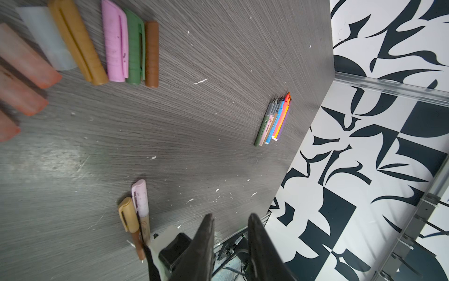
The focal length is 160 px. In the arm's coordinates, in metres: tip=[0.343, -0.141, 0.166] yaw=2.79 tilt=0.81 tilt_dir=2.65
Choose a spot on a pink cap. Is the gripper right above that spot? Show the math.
Pink cap: pixel (114, 24)
Going straight down, the gripper lands at: (135, 129)
Offset right in the image ≈ 0.008 m (measured in the arm's xy plane; from this camera angle, the point appears left of the landing spot)
Offset up in the image ≈ 0.098 m
Image right, in the arm's axes = (cos(yaw), sin(yaw)) = (cos(2.79), sin(2.79)) = (-0.939, 0.344)
Image up, in the arm's axes = (-sin(yaw), cos(yaw)) = (-0.344, -0.939)
Move = offset right · image right + offset up · image up = 0.008 · (-0.939, 0.344) + 0.098 · (-0.344, -0.939) = (-0.041, -0.089) m
Goal = tip + move = (0.343, -0.141) + (-0.041, -0.089) = (0.302, -0.230) m
Distance to move = √((-0.041)² + (-0.089)²) = 0.098 m
Lined up (within 0.02 m)? 0.098 ≥ 0.02, so no
